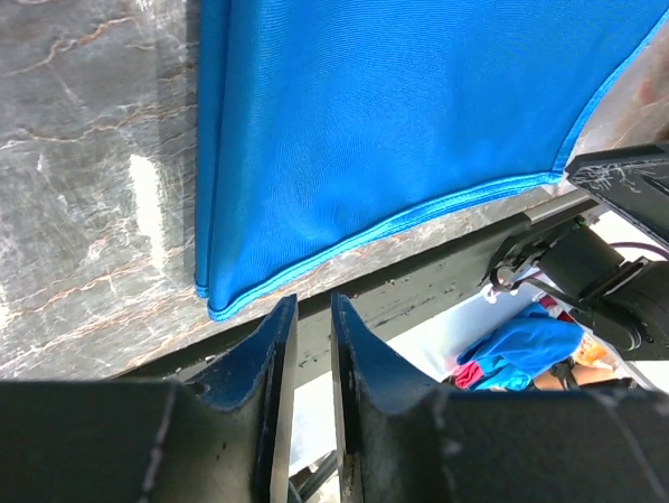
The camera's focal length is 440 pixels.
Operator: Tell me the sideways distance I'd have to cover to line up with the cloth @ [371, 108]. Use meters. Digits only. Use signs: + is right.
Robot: +0.021
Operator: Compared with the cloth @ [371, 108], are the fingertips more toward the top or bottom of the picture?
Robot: bottom
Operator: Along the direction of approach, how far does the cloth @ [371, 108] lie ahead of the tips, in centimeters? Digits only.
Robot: 5.7
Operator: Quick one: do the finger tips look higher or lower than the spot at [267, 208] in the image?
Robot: lower
